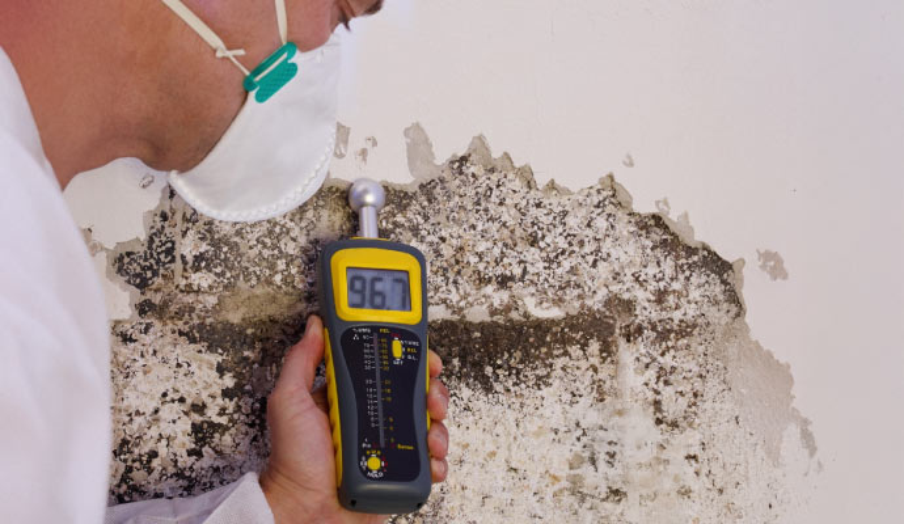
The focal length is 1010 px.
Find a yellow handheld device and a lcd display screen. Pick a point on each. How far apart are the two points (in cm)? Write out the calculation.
Yellow handheld device: at (375, 364), depth ≈ 61.1 cm
Lcd display screen: at (377, 288), depth ≈ 62.3 cm
Gap across the image ≈ 4.6 cm
Depth gap = 62.3 − 61.1 = 1.2 cm
Distance = √(gap across the image² + depth gap²) = √(4.6² + 1.2²) = 4.8 cm
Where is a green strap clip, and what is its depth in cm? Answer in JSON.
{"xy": [273, 74], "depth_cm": 58.1}
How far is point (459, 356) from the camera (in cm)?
67.7
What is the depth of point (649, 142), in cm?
70.6
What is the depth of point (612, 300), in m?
0.695
